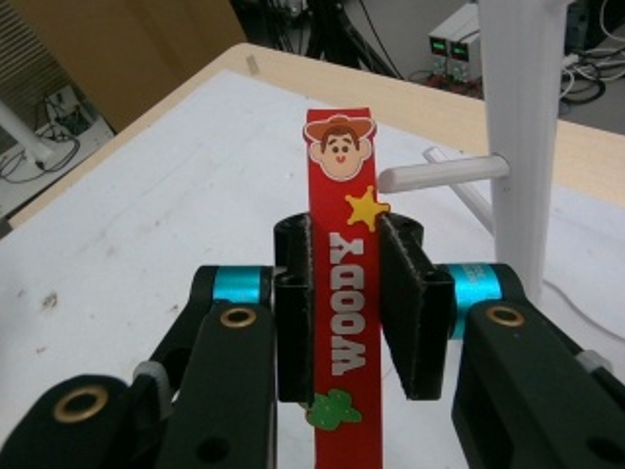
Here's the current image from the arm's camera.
camera depth of point (250,389): 2.1 inches
point (424,22) distance from viewpoint: 68.0 inches
lens-to-point (323,342) distance: 4.0 inches
